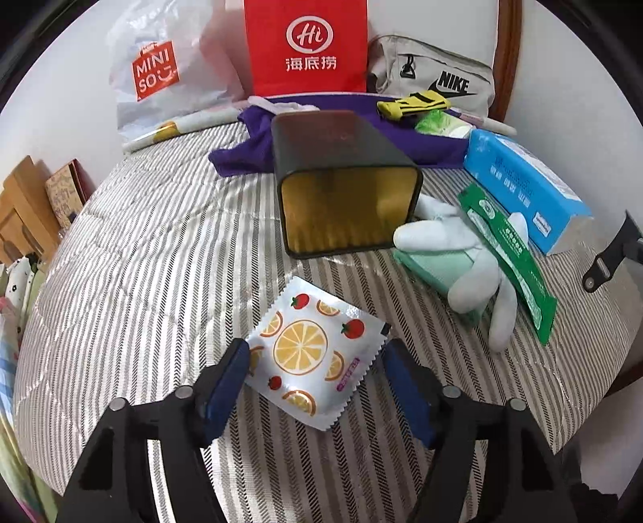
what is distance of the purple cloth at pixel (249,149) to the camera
202 mm
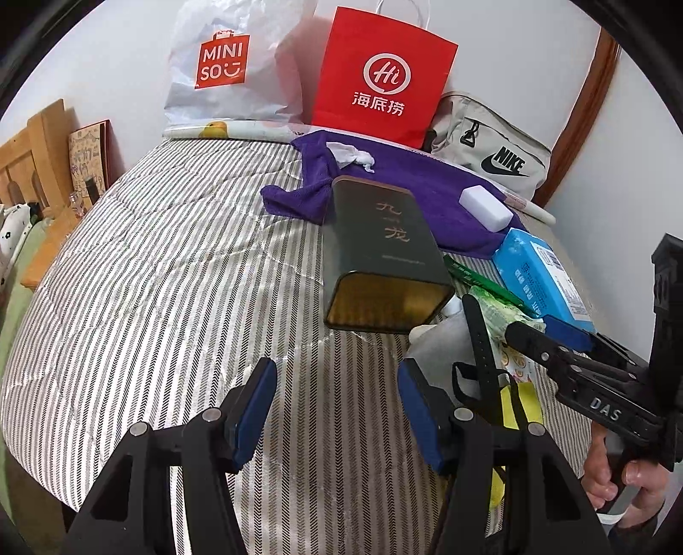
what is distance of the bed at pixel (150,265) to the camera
187 mm
